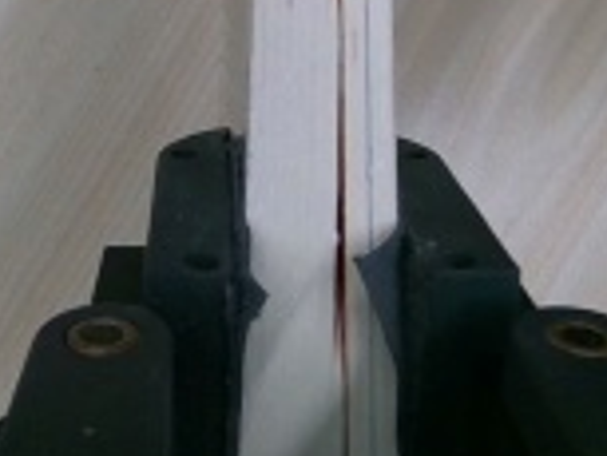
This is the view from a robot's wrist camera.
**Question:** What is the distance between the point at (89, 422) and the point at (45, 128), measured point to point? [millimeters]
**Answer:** 144

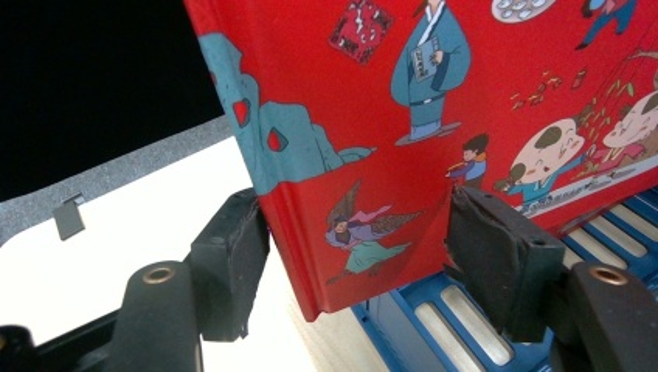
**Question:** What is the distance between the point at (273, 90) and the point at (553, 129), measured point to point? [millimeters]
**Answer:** 100

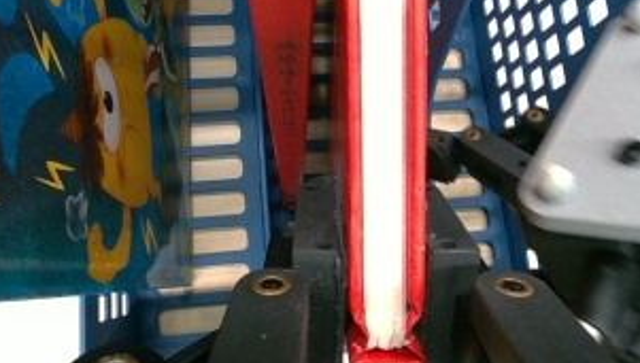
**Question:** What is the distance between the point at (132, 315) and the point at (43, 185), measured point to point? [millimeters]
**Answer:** 160

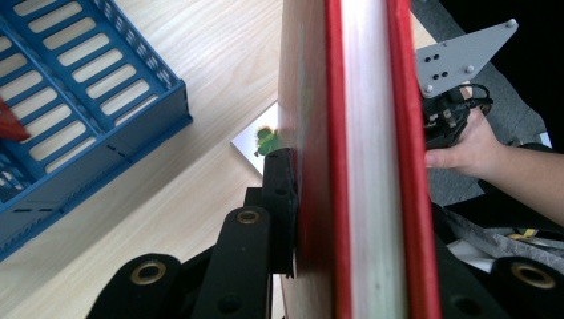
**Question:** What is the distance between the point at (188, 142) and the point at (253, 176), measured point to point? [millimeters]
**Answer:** 87

